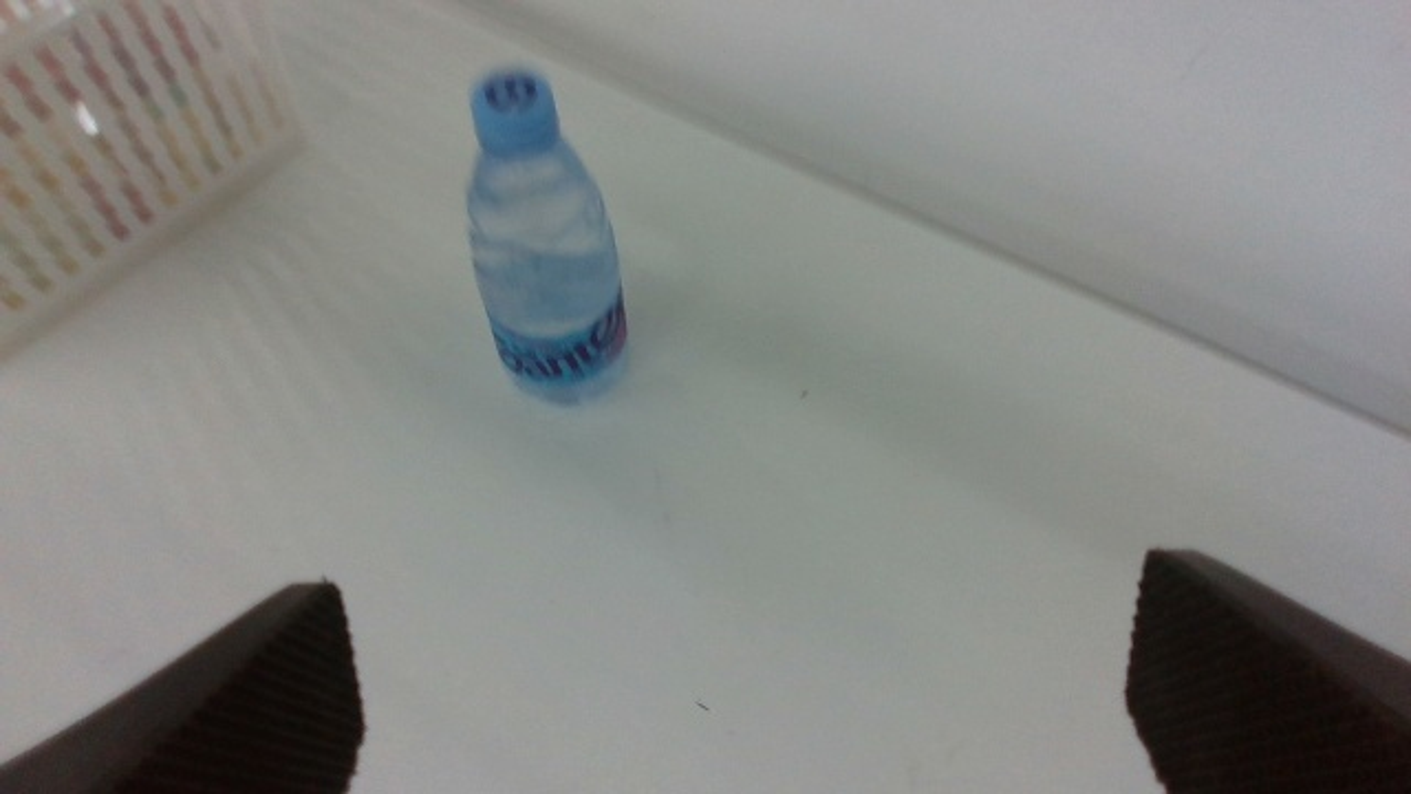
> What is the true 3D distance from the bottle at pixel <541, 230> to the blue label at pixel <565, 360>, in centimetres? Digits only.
8.0
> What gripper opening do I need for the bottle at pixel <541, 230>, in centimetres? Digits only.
6.2
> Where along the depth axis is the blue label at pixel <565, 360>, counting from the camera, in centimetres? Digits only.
47.6
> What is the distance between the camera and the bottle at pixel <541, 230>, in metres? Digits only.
0.416
